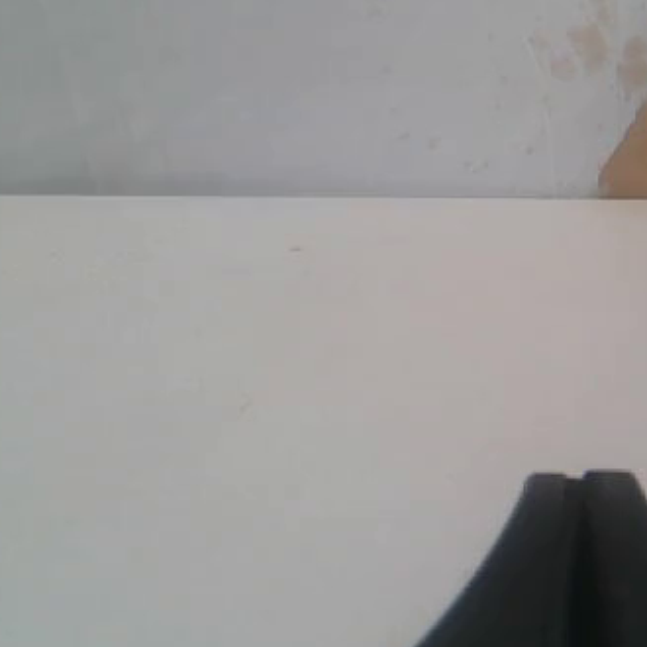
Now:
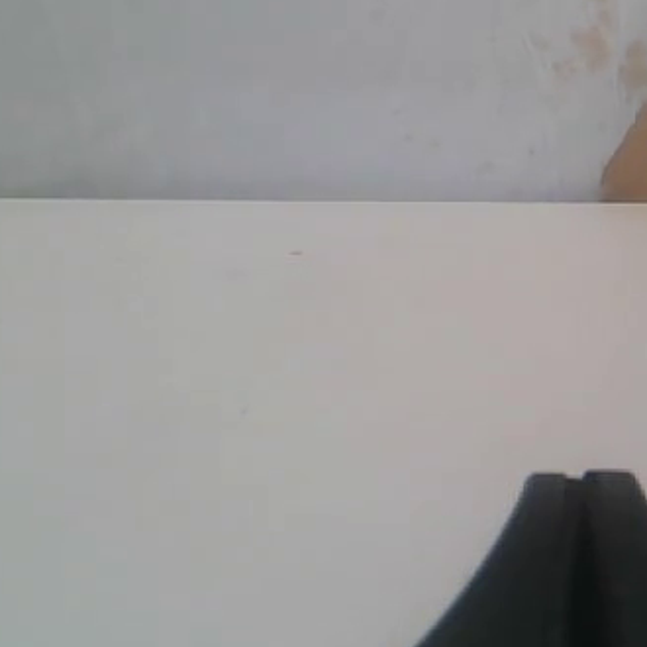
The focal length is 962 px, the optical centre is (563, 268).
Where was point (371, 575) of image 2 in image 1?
[370, 573]
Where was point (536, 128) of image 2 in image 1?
[535, 126]
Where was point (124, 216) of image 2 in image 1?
[123, 215]
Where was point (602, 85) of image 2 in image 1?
[602, 83]
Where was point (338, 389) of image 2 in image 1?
[337, 387]
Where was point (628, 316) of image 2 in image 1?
[628, 314]
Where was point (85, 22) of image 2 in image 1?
[84, 21]
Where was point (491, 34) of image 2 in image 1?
[490, 32]
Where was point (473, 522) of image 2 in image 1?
[472, 520]
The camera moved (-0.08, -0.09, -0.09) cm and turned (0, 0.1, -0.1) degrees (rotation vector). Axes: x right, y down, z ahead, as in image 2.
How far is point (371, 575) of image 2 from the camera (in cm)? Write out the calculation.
In image 1: (370, 573)
Lens distortion: small
Corrected for the turn = (370, 573) rotated by (0, -0.1, 0.1) degrees = (368, 573)
Shift in x = 368 − 371 = -3 px, too small to triangulate
Depth ≈ 33.8 cm
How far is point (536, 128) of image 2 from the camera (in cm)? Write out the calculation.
In image 1: (535, 126)
Lens distortion: small
Corrected for the turn = (535, 126) rotated by (0, -0.1, 0.1) degrees = (534, 126)
Shift in x = 534 − 536 = -2 px, too small to triangulate
Depth ≈ 66.0 cm
